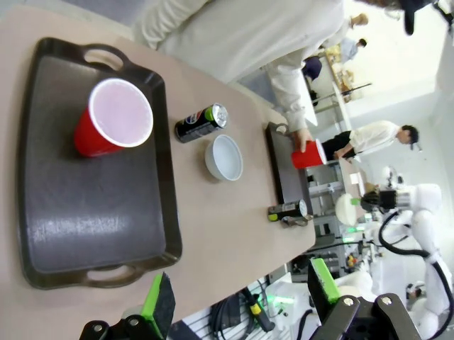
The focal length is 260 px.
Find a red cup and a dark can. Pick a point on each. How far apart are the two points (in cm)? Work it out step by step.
Red cup: pixel (314, 157), depth: about 96.2 cm
Dark can: pixel (210, 120), depth: about 48.2 cm
Offset in the image plane: about 37.5 cm
Depth offset = 96.2 - 48.2 = 48.0 cm
Straight-line distance = sqrt(offset in the image plane^2 + depth offset^2) = sqrt(37.5^2 + 48.0^2) = 60.9 cm
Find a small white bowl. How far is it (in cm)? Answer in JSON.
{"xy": [223, 154], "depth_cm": 63.3}
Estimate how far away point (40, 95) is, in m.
0.307
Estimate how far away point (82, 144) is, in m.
0.327
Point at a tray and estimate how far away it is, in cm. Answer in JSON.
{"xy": [101, 212], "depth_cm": 36.5}
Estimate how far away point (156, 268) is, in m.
0.401
